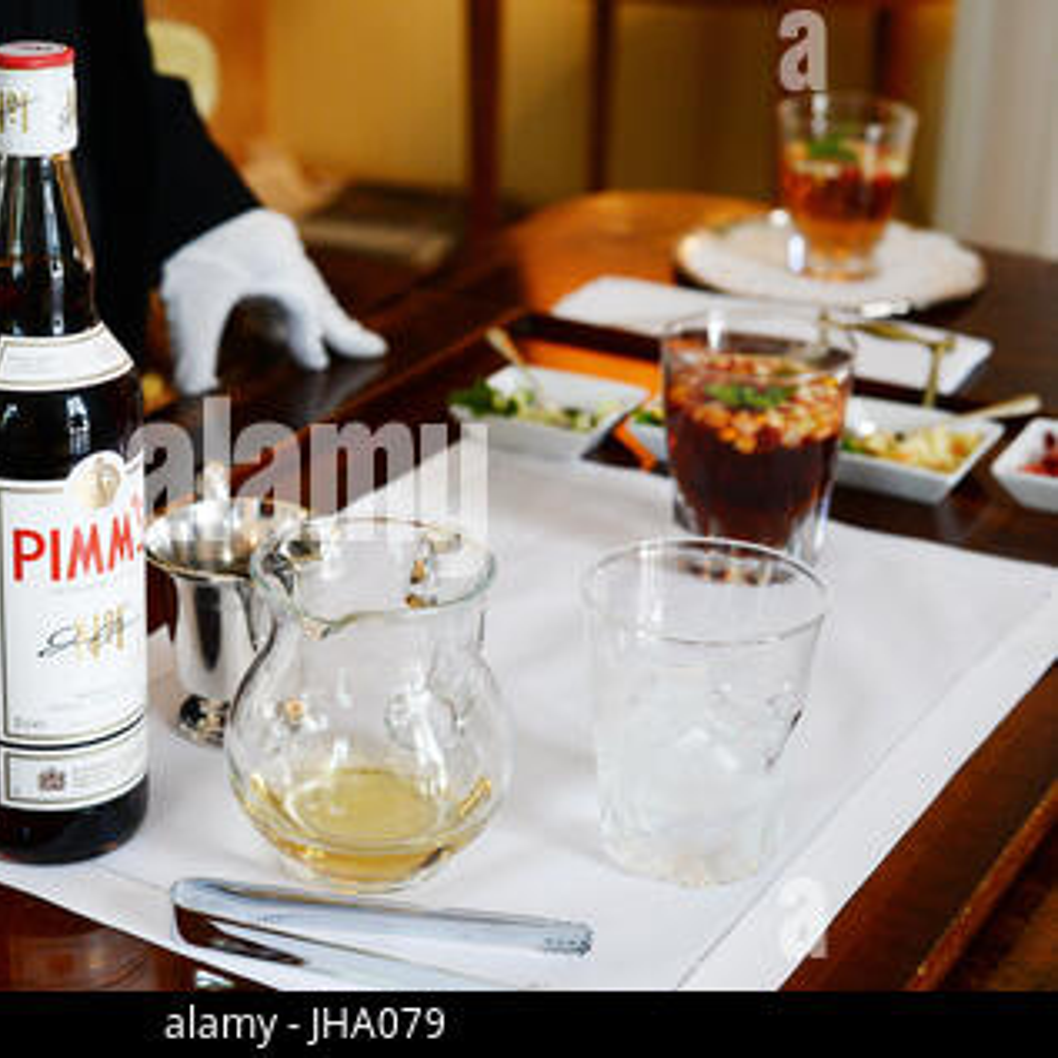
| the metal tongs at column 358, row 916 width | 27mm |
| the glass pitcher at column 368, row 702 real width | 90mm |
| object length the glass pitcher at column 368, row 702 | 126mm |
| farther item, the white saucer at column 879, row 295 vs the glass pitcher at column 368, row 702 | the white saucer |
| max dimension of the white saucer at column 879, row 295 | 180mm |
